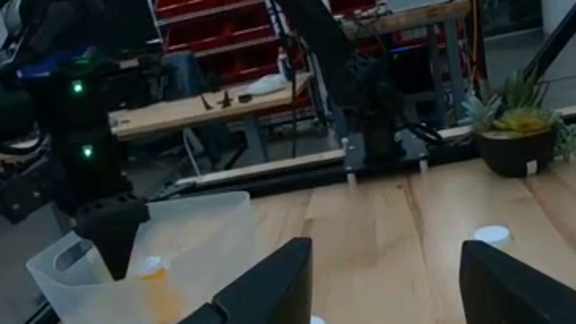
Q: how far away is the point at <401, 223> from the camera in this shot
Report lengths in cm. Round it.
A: About 58 centimeters.
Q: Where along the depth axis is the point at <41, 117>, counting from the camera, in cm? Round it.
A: About 48 centimeters.
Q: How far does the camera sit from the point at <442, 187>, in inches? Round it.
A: About 26 inches.
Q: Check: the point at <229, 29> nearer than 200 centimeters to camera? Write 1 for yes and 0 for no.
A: 0
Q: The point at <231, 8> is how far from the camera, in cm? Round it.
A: About 395 centimeters.
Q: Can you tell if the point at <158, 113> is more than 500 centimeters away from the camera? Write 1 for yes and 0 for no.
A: 0
